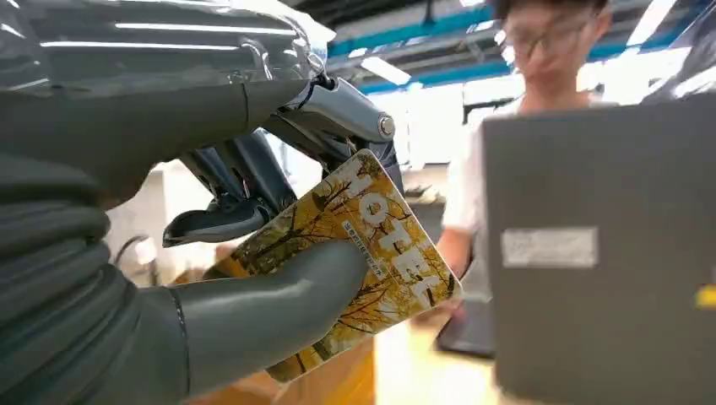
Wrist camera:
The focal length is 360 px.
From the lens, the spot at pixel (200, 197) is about 64 centimeters away.
